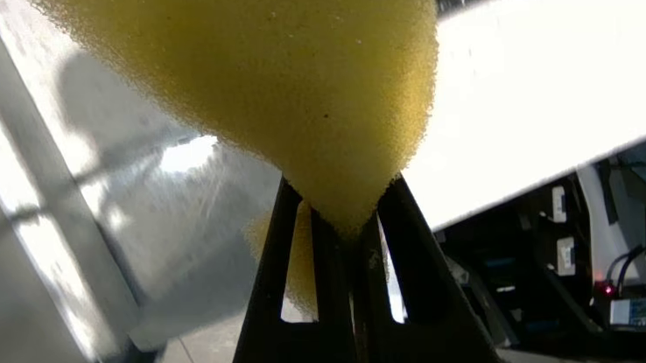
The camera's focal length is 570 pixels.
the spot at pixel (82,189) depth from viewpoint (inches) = 11.6
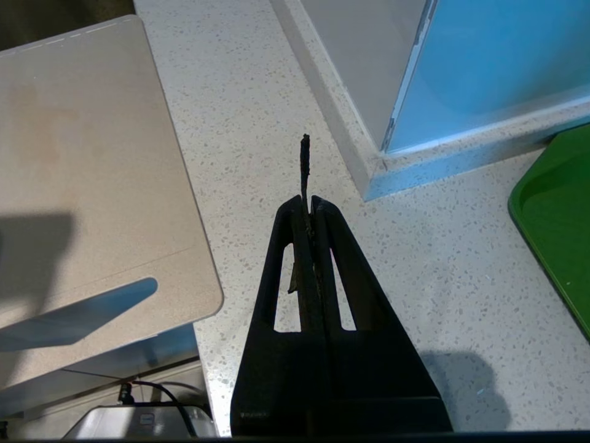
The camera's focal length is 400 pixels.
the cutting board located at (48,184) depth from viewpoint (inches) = 14.9
